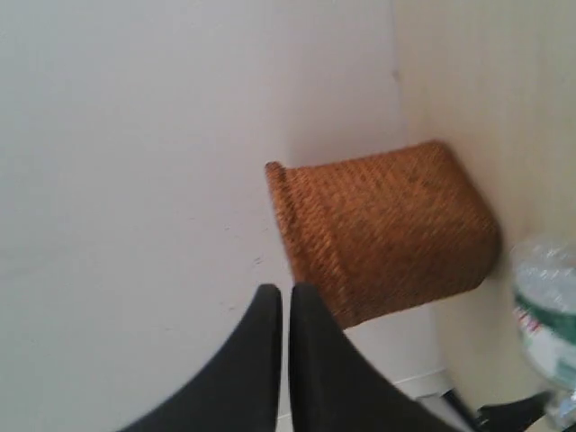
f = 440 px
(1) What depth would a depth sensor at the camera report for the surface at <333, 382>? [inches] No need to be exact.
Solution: ~3 inches
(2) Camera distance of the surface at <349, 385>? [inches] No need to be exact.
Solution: ~3 inches
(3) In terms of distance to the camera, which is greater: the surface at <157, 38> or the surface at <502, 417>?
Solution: the surface at <157, 38>
